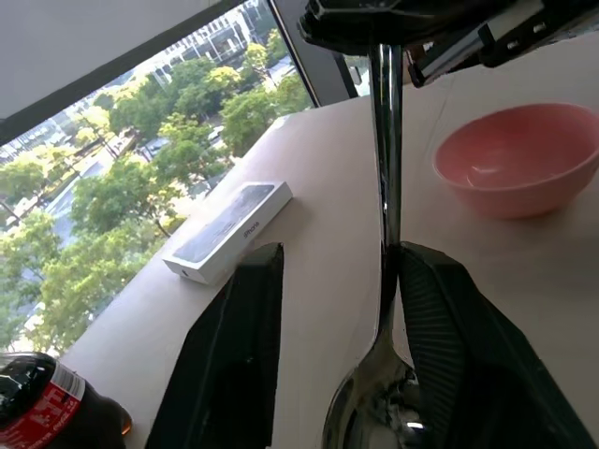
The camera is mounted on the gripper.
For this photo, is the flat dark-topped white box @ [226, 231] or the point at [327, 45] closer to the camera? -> The point at [327, 45].
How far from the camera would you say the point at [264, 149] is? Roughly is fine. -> Approx. 72 cm.
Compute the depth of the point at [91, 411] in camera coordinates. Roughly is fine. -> Approx. 27 cm.
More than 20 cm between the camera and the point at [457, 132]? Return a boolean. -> True
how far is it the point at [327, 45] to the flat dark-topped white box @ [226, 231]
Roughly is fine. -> Approx. 38 cm.
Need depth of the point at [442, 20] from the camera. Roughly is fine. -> Approx. 9 cm.
